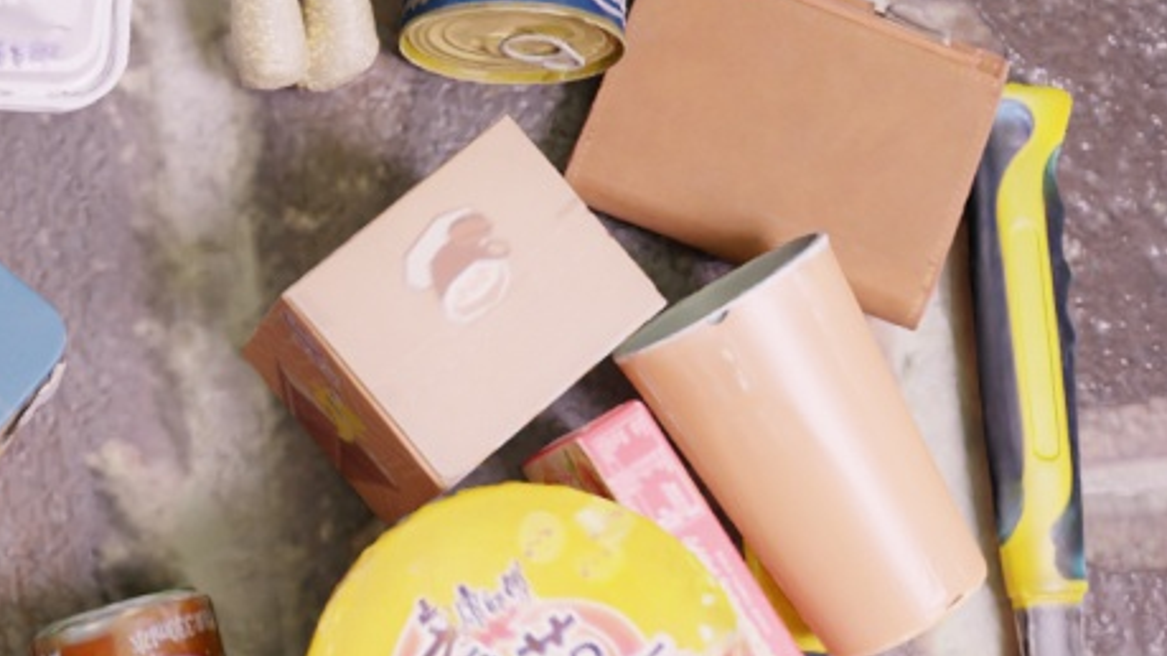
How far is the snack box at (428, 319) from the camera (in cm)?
73.4
